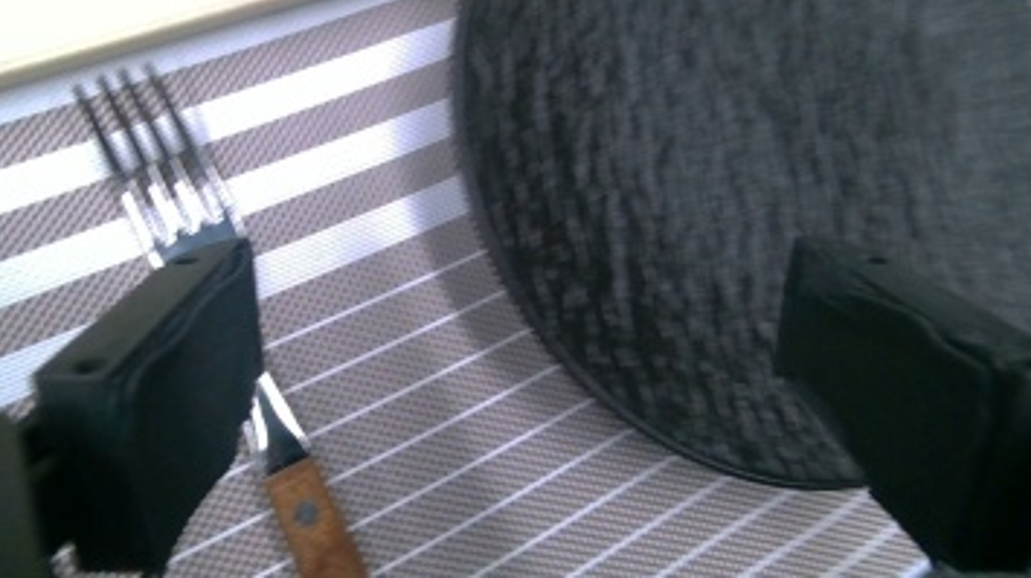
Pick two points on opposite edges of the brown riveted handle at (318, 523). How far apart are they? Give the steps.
Physical span ≈ 1.4 cm
Edges: (287, 537), (341, 514)
Apparent span = sqrt((341 - 287)^2 + (537 - 514)^2) = 59 px
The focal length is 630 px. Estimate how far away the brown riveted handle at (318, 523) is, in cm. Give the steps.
Distance from the camera = focal length * physical span / apparent span = 630 * 1.4 / 59 = 14.9 cm
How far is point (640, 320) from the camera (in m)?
0.171
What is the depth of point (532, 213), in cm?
16.7
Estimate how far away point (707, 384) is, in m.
0.171
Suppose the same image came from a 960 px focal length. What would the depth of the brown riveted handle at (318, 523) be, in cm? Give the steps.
Distance from the camera = focal length * physical span / apparent span = 960 * 1.4 / 59 = 22.8 cm
